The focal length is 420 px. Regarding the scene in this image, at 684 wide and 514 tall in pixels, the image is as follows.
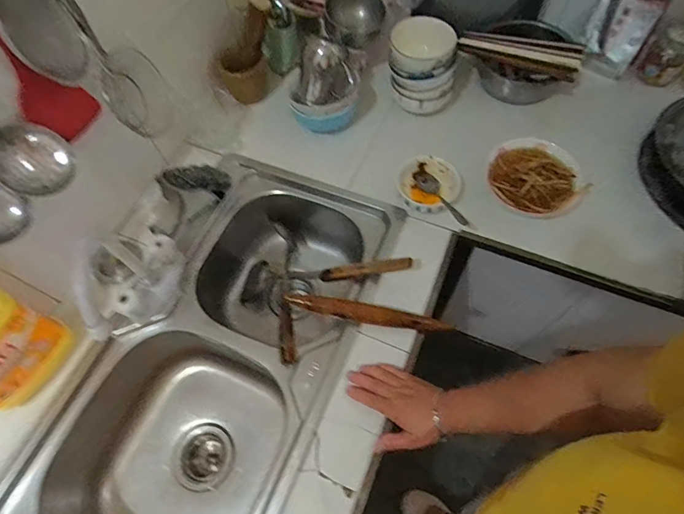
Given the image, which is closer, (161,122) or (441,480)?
(161,122)

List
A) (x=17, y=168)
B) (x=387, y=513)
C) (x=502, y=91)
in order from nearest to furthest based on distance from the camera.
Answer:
1. (x=17, y=168)
2. (x=502, y=91)
3. (x=387, y=513)

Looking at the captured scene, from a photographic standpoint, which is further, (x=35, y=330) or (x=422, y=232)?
(x=422, y=232)

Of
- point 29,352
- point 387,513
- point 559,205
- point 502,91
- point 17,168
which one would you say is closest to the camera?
point 17,168

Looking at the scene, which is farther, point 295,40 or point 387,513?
point 387,513

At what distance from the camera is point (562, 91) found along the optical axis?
2.888ft

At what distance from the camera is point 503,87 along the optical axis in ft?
2.890

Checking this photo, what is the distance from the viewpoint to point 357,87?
820 millimetres

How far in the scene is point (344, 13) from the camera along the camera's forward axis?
83.7cm

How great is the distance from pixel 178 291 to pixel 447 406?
487 mm

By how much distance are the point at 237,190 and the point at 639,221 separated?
2.378ft

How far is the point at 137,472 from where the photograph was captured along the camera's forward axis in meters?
0.753

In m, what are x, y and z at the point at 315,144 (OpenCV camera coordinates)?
(-0.057, -0.240, 0.899)

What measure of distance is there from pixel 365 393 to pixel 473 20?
905 millimetres

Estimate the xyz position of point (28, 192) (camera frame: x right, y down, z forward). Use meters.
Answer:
(-0.419, -0.087, 0.564)

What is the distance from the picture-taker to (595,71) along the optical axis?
0.934m

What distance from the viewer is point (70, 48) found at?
1.884 ft

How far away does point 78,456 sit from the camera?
721 millimetres

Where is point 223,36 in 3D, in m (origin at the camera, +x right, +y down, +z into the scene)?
(-0.254, -0.473, 0.907)

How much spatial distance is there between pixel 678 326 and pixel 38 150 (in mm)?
1141

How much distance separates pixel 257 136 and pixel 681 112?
0.799m

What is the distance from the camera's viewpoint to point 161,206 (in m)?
0.811

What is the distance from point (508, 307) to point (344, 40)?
714 millimetres
